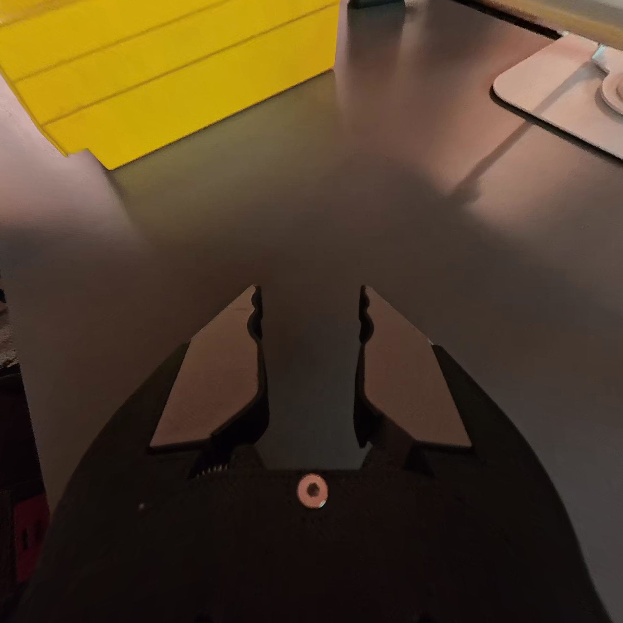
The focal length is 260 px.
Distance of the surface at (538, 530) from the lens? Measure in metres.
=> 0.048
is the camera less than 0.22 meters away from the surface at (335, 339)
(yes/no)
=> Yes.
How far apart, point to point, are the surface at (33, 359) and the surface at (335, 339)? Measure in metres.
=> 0.206
